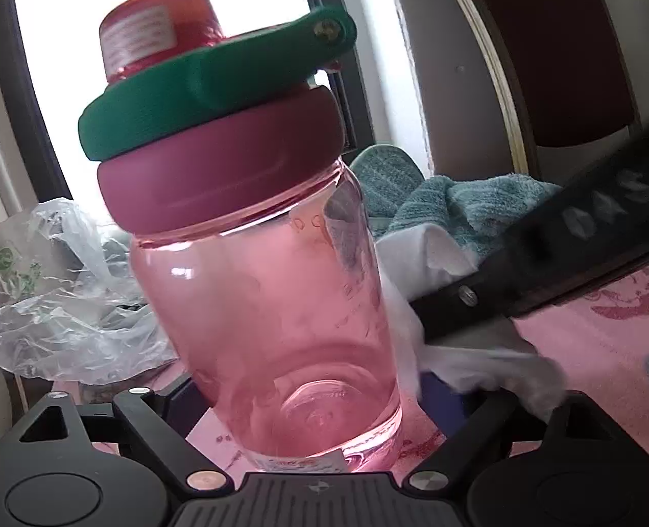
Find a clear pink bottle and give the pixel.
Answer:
(265,303)

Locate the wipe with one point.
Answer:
(469, 359)

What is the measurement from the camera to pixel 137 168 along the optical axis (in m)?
0.072

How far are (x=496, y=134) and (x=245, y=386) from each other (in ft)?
1.639

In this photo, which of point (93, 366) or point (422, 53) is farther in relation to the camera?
point (422, 53)

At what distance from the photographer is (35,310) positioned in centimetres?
22.8

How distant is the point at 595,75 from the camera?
1.363ft

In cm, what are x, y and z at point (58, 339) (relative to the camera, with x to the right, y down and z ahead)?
(-19.4, 5.4, 22.4)

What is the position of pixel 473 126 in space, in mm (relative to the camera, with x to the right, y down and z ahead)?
(204, -187, 468)

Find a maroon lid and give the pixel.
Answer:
(224, 165)

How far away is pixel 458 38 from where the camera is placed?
1.391 ft

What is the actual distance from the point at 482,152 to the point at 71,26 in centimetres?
67.3

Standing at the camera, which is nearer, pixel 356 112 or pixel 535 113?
pixel 535 113

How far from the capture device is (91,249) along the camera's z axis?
29.2 cm

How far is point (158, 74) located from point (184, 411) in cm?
9.6

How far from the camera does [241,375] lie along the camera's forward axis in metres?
0.103

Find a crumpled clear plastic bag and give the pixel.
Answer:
(45, 298)

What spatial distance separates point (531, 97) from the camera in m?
0.372

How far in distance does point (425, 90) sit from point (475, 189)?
0.771 ft

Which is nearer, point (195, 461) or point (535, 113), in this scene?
point (195, 461)

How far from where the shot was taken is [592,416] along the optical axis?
69 mm
